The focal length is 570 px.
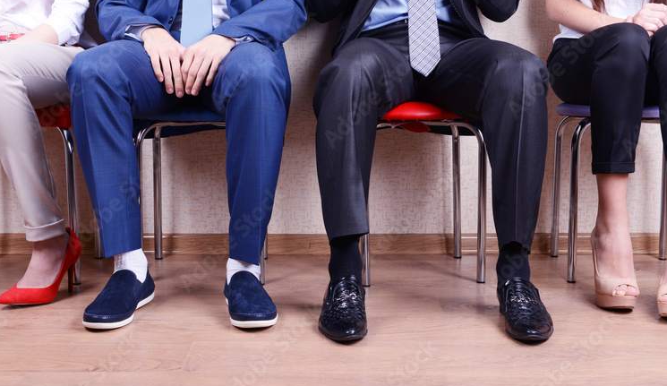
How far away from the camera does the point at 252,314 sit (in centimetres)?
113

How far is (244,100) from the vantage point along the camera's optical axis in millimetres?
1195

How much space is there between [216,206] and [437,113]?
2.80 ft

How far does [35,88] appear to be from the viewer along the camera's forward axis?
1.29m

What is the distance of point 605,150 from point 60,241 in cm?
129

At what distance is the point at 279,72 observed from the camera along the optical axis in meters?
1.24

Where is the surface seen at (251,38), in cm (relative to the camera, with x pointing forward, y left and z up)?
(135, 20, 37)

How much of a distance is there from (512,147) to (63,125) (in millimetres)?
1079

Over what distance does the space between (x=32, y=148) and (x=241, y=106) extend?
506mm

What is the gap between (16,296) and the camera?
1.28 metres

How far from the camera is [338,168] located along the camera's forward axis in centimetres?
116

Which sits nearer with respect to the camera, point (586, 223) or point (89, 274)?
point (89, 274)

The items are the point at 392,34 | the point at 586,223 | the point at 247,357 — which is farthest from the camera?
the point at 586,223

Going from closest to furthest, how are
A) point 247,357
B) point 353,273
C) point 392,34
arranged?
point 247,357, point 353,273, point 392,34

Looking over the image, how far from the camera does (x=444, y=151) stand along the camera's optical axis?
1887 millimetres

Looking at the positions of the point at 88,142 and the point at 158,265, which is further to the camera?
the point at 158,265

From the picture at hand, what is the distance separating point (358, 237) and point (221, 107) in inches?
16.9

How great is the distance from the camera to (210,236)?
1.89 meters

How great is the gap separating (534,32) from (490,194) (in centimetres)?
55

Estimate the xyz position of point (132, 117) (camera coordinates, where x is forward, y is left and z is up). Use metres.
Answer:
(1.29, 0.46, 0.17)

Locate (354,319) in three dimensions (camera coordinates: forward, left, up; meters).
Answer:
(1.10, -0.04, -0.25)

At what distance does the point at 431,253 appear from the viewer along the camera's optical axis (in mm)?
1917
